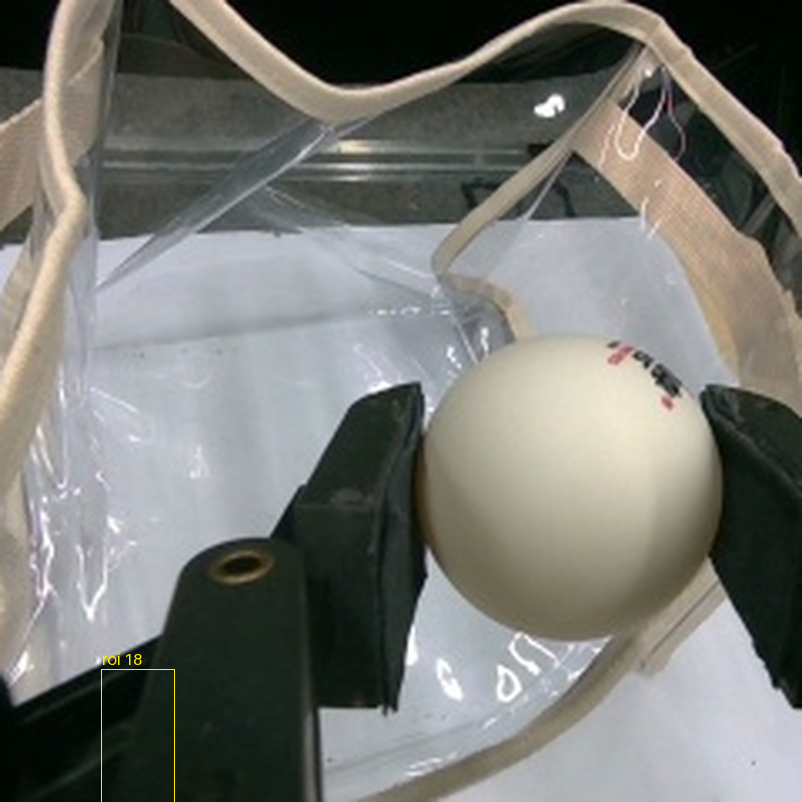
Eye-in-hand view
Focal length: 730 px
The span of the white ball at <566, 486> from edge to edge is 37 millimetres.
